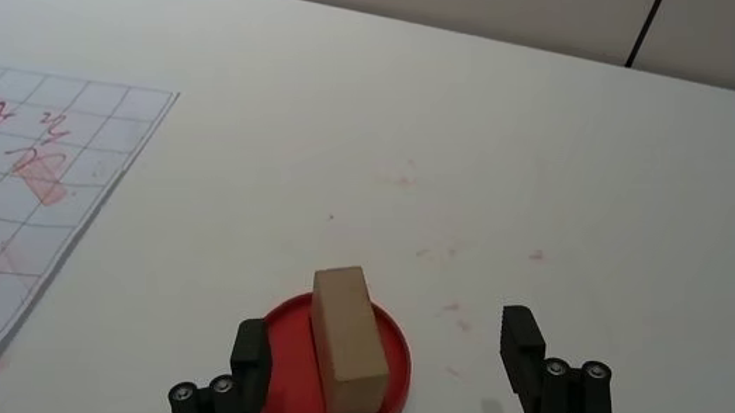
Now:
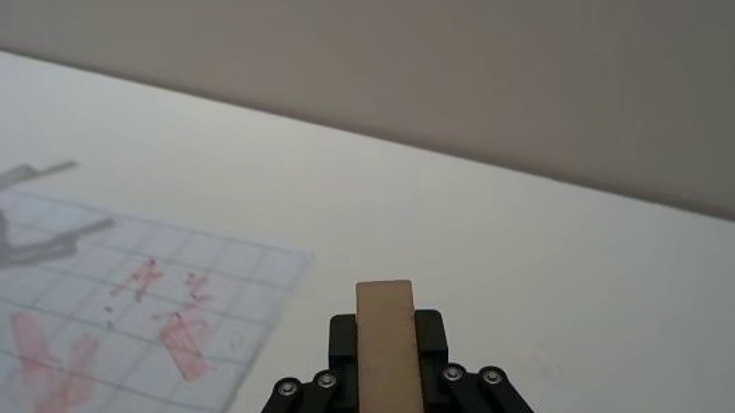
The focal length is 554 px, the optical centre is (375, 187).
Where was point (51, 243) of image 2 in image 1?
out of view
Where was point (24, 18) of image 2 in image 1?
out of view
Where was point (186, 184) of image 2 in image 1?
[37, 32]
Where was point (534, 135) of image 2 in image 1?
out of view
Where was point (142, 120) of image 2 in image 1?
out of view
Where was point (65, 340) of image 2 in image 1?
out of view
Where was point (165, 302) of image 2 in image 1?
[17, 139]
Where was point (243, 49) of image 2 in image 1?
out of view
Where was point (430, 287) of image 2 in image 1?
[298, 117]
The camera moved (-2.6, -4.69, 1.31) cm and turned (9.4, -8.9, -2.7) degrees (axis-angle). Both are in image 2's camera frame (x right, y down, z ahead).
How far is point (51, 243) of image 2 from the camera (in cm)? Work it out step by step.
In image 1: out of view, so can't triangulate
Depth by eye ≈ 33.9 cm
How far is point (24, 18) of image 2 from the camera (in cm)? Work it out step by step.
In image 1: out of view, so can't triangulate
Depth by eye ≈ 52.1 cm
